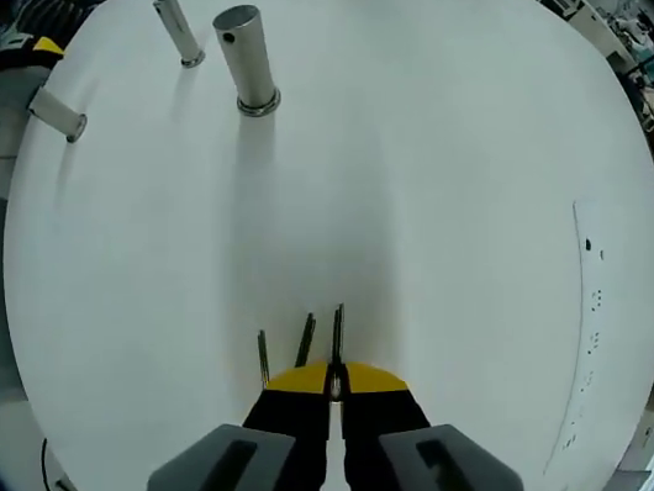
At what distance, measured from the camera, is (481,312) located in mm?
129

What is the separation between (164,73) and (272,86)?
10.1 cm

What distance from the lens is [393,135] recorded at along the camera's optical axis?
0.136 metres

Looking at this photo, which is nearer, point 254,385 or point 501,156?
point 254,385

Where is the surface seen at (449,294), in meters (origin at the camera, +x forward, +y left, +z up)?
(0.129, -0.066, -0.026)

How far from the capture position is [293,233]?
12.7 centimetres

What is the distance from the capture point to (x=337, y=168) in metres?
0.132

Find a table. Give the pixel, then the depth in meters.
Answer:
(454, 243), 0.132 meters

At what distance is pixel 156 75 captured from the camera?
133 mm

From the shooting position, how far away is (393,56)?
14.4 centimetres

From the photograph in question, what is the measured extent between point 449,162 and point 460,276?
0.219 ft

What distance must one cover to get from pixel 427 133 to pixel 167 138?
0.157 m

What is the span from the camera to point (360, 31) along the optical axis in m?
0.146

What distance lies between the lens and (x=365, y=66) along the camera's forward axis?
0.141 m

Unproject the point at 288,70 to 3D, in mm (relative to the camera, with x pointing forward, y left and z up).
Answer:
(137, 24, 110)
